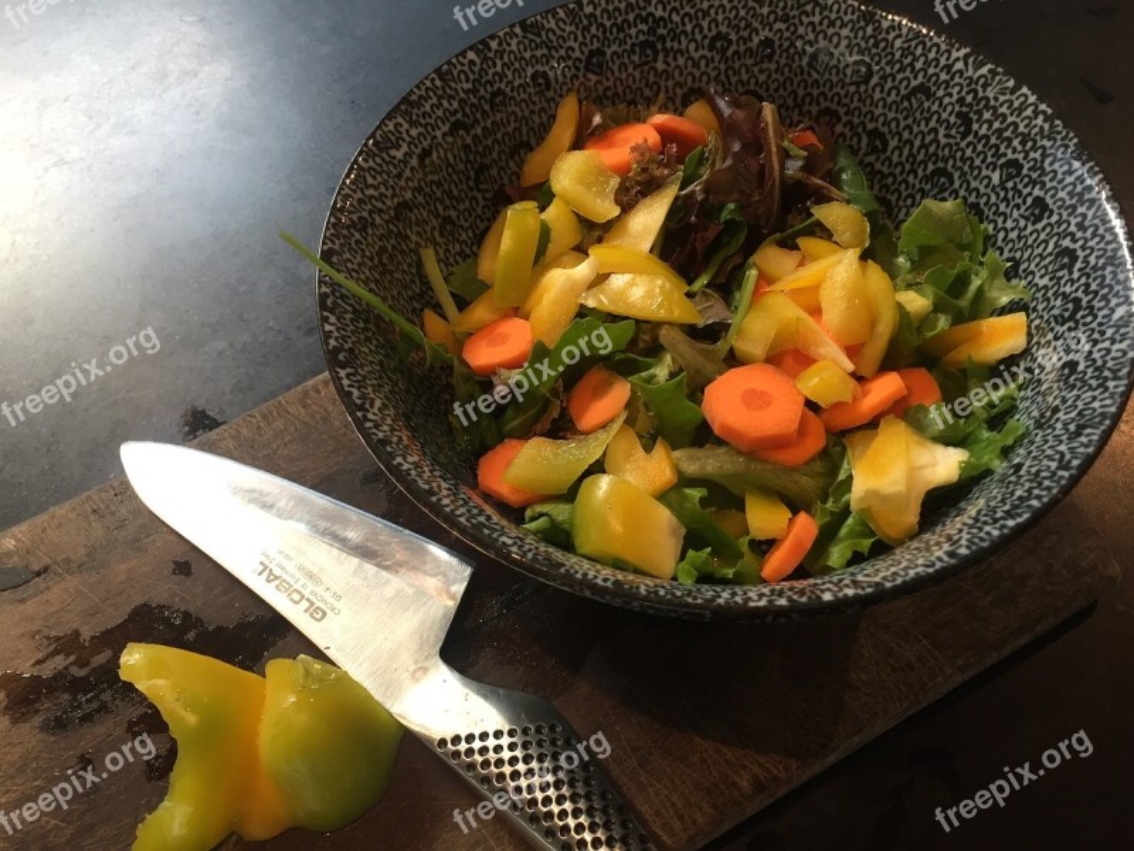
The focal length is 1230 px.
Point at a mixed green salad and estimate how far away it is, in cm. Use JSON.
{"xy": [719, 345], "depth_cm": 38.7}
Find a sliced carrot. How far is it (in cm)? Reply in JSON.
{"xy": [754, 407], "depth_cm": 36.5}
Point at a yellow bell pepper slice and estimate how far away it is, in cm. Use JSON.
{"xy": [325, 743], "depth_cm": 36.2}
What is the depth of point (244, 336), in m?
0.54
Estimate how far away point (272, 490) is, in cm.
41.4
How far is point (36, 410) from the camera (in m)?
0.53
